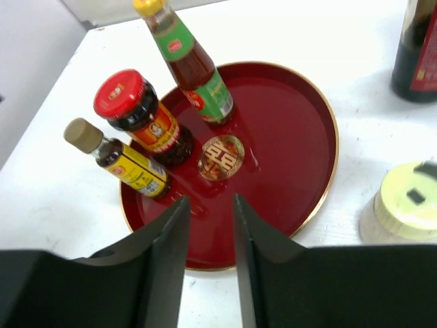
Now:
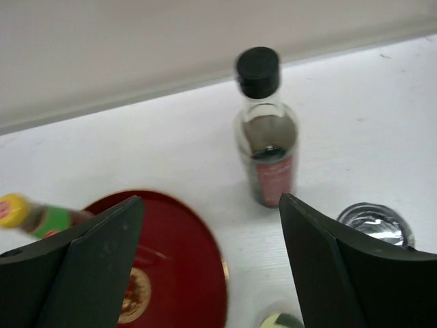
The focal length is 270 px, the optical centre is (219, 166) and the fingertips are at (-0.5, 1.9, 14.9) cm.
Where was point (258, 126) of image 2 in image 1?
out of view
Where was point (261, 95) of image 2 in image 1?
out of view
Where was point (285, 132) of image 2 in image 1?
out of view
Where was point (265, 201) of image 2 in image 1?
[415, 81]
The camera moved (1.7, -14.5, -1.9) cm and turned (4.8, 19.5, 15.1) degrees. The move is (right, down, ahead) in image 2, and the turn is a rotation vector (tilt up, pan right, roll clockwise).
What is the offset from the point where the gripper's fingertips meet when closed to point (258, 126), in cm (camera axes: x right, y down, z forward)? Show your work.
Same point in image 1: out of view, so can't triangulate
Depth ≈ 22.5 cm
Right of the camera = (x − centre x) × depth ÷ focal length = (258 − 219) × 22.5 ÷ 270 = 3.2 cm
Down from the camera = (y − centre y) × depth ÷ focal length = (126 − 166) × 22.5 ÷ 270 = -3.3 cm
From the fingertips = (right, down, depth) − fingertips = (3.2, -3.3, 22.5) − (-0.5, 1.9, 14.9) = (3.7, -5.2, 7.6) cm
If I closed now, would that point be between the fingertips? no
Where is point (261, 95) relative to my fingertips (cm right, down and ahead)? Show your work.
Same point in image 1: out of view, so can't triangulate
Depth ≈ 18.6 cm
Right of the camera = (x − centre x) × depth ÷ focal length = (261 − 219) × 18.6 ÷ 270 = 2.9 cm
Down from the camera = (y − centre y) × depth ÷ focal length = (95 − 166) × 18.6 ÷ 270 = -4.9 cm
From the fingertips = (right, down, depth) − fingertips = (2.9, -4.9, 18.6) − (-0.5, 1.9, 14.9) = (3.4, -6.8, 3.7) cm
If I closed now, would that point be between the fingertips? no
